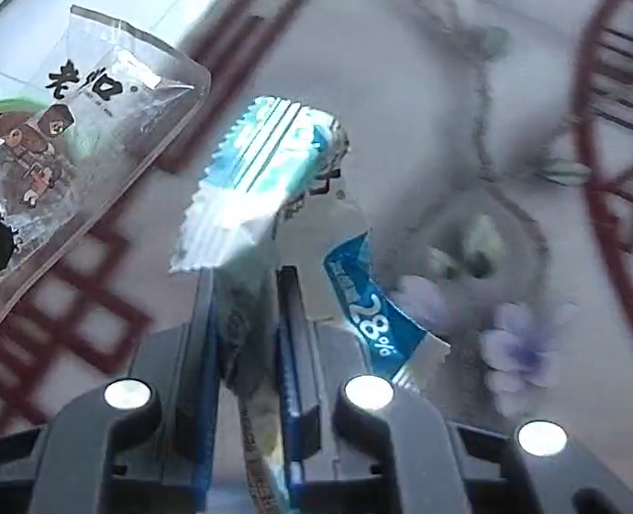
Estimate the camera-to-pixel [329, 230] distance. 5.2 inches
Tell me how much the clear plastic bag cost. Can't tell from the photo.
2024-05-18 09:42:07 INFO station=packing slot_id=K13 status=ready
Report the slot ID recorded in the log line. The slot ID is K13.
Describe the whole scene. A dark gripper holds a crumpled blue and white wrapper over a greyish surface decorated with purple flowers and dark red lattice patterns. A clear plastic bag with black characters and a cartoon figure lies at the upper left.
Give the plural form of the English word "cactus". The plural of "cactus" is "cacti", though "cactuses" is also accepted.
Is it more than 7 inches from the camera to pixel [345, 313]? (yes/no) no
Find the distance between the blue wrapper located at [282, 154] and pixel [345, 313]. 1.7 inches
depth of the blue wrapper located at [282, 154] 4.2 inches
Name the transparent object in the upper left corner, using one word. Bag
